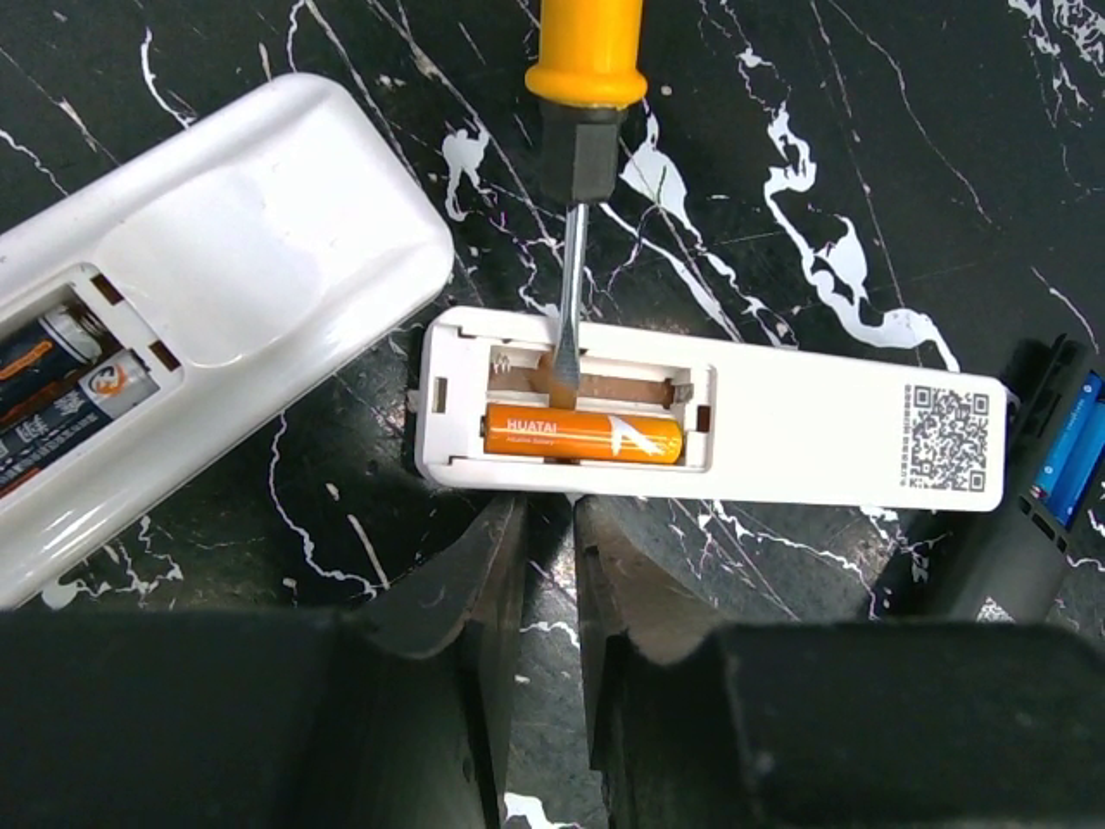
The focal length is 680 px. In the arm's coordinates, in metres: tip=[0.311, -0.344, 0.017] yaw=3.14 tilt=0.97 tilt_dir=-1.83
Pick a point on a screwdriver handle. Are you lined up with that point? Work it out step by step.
Screwdriver handle: pixel (584, 68)
Where the gripper would land, going straight down: (536, 506)
Gap right in the picture ≈ -0.013 m (as if seen from straight overhead; perspective puts the point's pixel right of the landing spot)
Gap up in the picture ≈ 0.069 m
Picture right, in the arm's axes = (cos(yaw), sin(yaw)) = (cos(3.14), sin(3.14)) = (-1.000, 0.002)
Picture up, in the arm's axes = (-sin(yaw), cos(yaw)) = (-0.002, -1.000)
Move = gap right * picture right + gap up * picture up = -0.013 * (-1.000, 0.002) + 0.069 * (-0.002, -1.000) = (0.013, -0.069) m
Goal = tip + move = (0.311, -0.344) + (0.013, -0.069) = (0.324, -0.413) m
Length of the move = sqrt(0.013^2 + (-0.069)^2) = 0.070 m
Lined up (within 0.02 m)? 0.070 >= 0.02, so no
